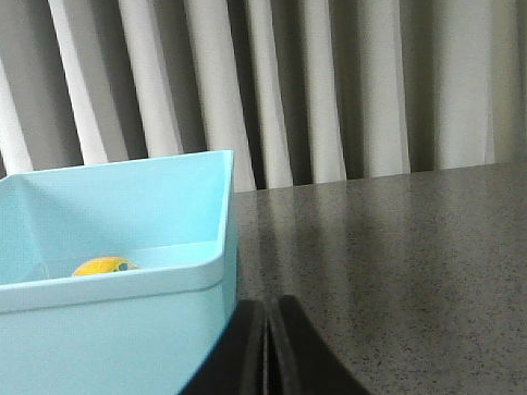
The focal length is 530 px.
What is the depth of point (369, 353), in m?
0.35
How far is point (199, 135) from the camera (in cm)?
79.9
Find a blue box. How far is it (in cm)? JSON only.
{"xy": [41, 354], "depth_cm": 27.8}
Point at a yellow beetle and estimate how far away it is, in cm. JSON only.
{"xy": [109, 263], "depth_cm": 44.5}
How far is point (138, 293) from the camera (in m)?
0.27
